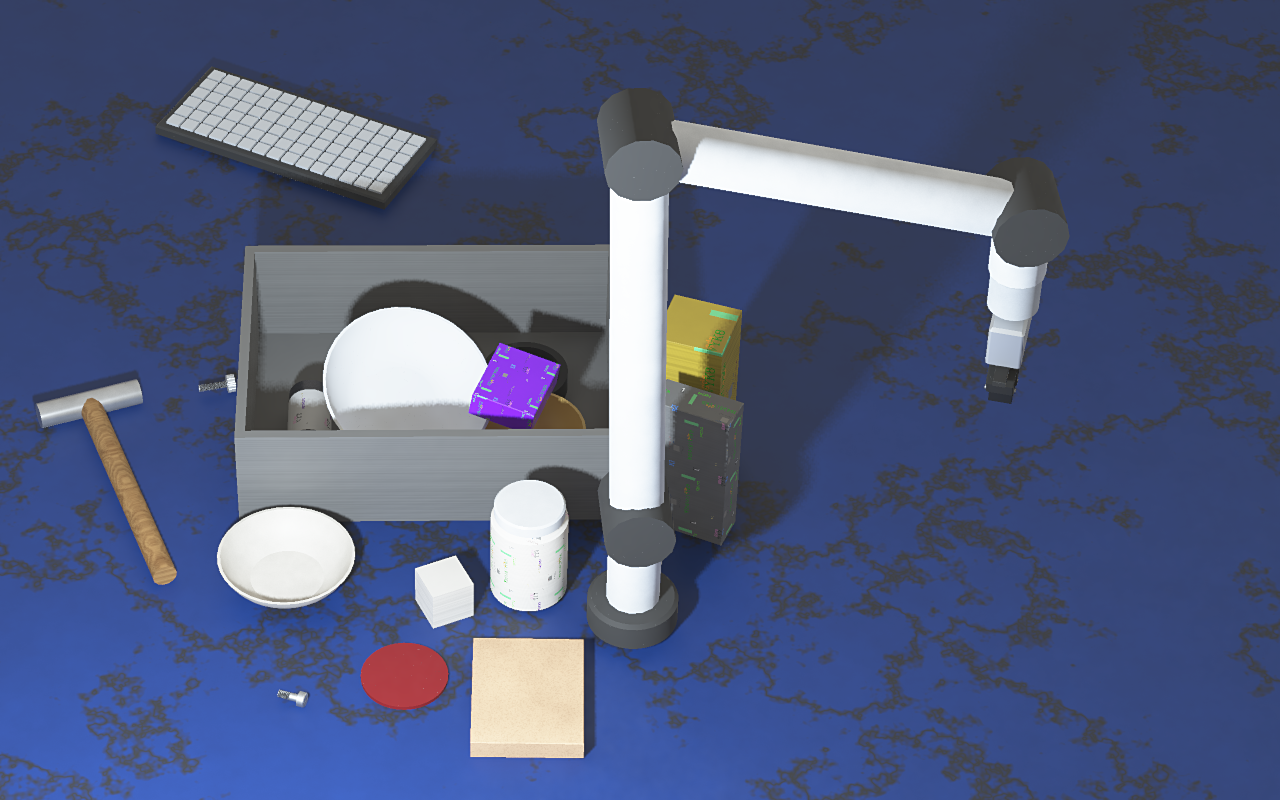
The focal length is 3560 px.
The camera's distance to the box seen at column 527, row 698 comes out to 3.48 m.
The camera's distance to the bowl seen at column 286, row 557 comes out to 3.64 m.
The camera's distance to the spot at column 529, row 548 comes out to 3.53 m.
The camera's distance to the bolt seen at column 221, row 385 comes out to 3.81 m.
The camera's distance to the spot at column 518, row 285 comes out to 3.86 m.
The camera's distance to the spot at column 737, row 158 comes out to 3.18 m.
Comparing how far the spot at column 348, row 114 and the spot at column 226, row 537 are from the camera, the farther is the spot at column 348, row 114.
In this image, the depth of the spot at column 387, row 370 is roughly 3.75 m.
